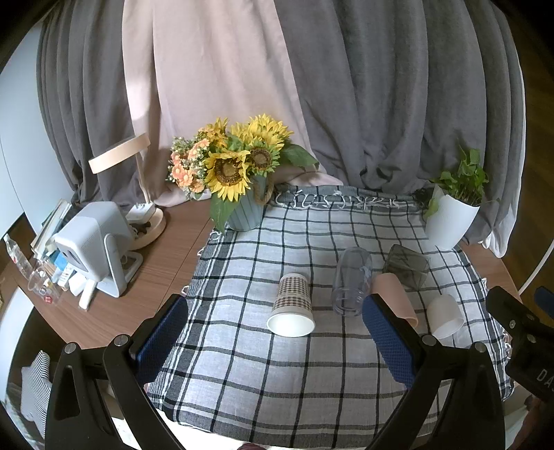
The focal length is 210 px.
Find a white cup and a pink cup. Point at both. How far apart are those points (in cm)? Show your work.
White cup: pixel (291, 319), depth ≈ 29.7 cm
Pink cup: pixel (385, 285), depth ≈ 32.5 cm
Gap in the image plane ≈ 17.1 cm
Depth gap = 32.5 - 29.7 = 2.8 cm
Total distance = √(gap in the image plane² + depth gap²) = √(17.1² + 2.8²) = 17.3 cm
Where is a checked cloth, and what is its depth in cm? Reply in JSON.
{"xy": [231, 378], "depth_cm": 27.2}
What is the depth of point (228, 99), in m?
0.46
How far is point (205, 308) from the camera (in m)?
0.37
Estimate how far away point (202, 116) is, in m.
0.47
